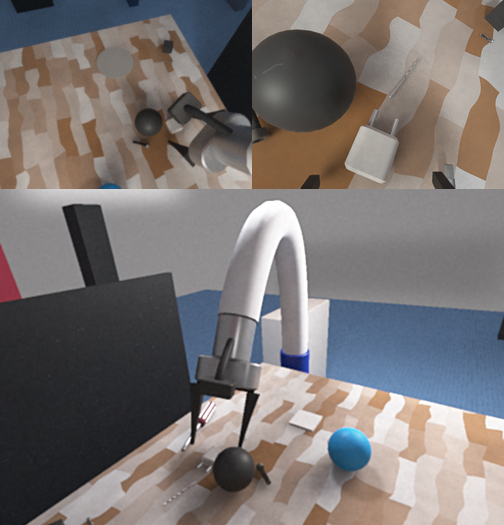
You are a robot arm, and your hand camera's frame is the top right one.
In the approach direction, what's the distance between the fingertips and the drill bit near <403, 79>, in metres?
0.052 m.

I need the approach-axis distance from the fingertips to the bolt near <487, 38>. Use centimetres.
10.1 cm.

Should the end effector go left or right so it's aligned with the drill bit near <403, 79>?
Right.

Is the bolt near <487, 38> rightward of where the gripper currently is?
Yes.

